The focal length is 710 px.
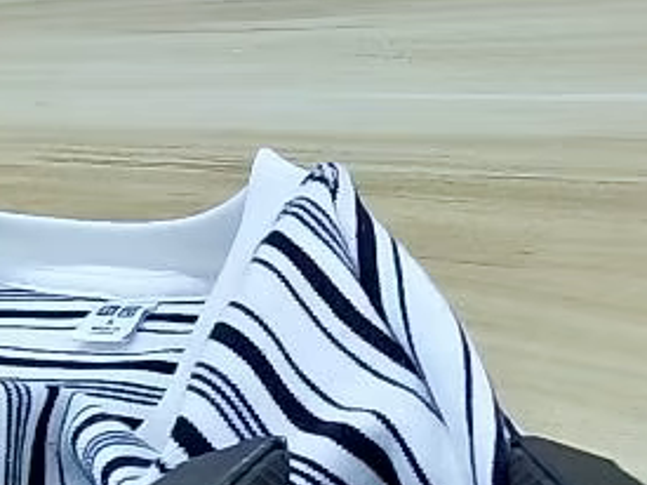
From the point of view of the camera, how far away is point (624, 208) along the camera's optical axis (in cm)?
17.8

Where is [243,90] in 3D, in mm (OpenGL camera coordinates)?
(-30, 56, -303)

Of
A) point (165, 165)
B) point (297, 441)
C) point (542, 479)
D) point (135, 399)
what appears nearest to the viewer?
point (542, 479)

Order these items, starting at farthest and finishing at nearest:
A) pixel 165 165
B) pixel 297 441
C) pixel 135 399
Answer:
1. pixel 165 165
2. pixel 135 399
3. pixel 297 441

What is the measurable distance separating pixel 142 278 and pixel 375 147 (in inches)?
3.33

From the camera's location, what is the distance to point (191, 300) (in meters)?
0.19

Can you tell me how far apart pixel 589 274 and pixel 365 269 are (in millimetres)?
57

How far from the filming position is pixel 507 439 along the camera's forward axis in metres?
0.11

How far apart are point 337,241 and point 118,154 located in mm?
163

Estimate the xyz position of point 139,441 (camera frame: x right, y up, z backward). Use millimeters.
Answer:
(-35, -38, -137)

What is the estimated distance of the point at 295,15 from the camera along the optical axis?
0.36 meters

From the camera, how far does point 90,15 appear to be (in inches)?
17.31

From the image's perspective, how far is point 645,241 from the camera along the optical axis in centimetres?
16.6

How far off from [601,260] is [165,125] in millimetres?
184

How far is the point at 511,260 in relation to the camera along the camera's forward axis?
17.3 cm

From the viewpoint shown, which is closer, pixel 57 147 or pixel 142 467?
pixel 142 467

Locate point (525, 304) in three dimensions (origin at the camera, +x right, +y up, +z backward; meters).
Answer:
(0.045, -0.013, -0.159)

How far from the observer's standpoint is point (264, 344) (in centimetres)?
13.0

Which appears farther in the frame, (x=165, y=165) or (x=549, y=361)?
(x=165, y=165)

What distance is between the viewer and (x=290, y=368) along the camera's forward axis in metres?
0.13

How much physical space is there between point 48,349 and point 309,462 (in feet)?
0.32

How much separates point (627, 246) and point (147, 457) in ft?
0.38

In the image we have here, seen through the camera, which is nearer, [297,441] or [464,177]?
[297,441]
